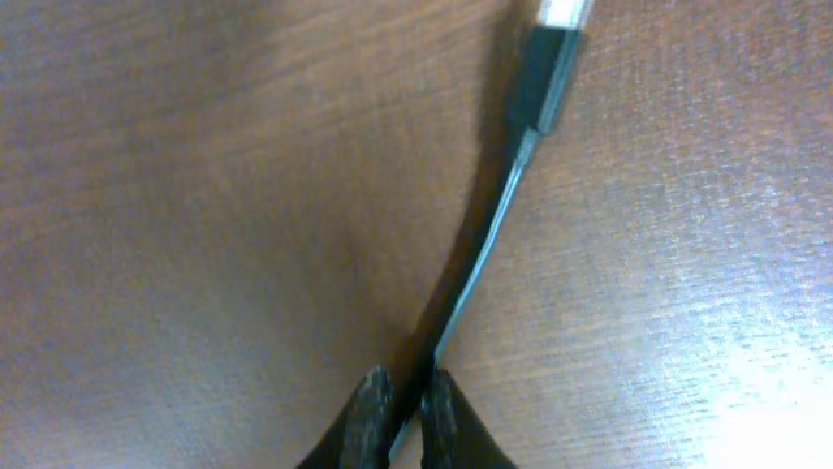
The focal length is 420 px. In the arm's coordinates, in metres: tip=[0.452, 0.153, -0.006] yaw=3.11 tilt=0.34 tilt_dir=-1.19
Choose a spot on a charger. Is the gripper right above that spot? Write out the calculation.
Charger: pixel (484, 241)
Going straight down, the gripper lands at: (415, 377)
Gap right in the picture ≈ 0.016 m
Gap up in the picture ≈ 0.033 m
Picture right, in the arm's axes = (cos(yaw), sin(yaw)) = (cos(3.11), sin(3.11)) = (-1.000, 0.032)
Picture up, in the arm's axes = (-sin(yaw), cos(yaw)) = (-0.032, -1.000)
Move = gap right · picture right + gap up · picture up = 0.016 · (-1.000, 0.032) + 0.033 · (-0.032, -1.000) = (-0.017, -0.032) m
New position = tip + move = (0.452, 0.153) + (-0.017, -0.032) = (0.435, 0.121) m
Distance to move = √((-0.017)² + (-0.032)²) = 0.036 m
Lined up (within 0.02 m)? 0.036 ≥ 0.02, so no
